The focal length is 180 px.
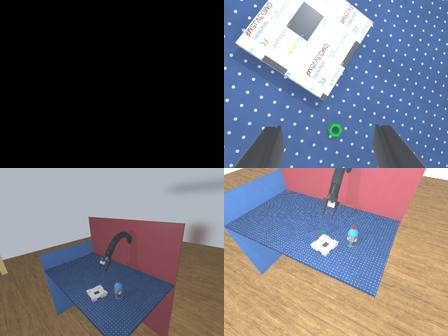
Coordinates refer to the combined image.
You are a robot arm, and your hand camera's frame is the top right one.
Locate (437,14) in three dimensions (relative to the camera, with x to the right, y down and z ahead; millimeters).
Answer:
(204, -142, 358)

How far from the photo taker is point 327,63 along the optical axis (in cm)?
26.0

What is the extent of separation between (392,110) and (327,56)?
15.9 cm

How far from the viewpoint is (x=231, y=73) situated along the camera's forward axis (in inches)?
9.66

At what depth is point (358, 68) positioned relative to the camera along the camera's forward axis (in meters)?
0.30

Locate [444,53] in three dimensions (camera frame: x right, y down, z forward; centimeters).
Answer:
(21.9, -6.2, 36.3)

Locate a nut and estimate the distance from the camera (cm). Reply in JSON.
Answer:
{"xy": [338, 131], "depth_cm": 28.7}

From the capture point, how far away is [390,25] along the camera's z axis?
0.33 meters

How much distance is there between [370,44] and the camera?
313mm

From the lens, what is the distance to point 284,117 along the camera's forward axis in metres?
0.27

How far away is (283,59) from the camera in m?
0.24

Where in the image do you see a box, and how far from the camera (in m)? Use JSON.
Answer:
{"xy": [306, 32], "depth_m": 0.251}

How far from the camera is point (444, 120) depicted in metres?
0.36
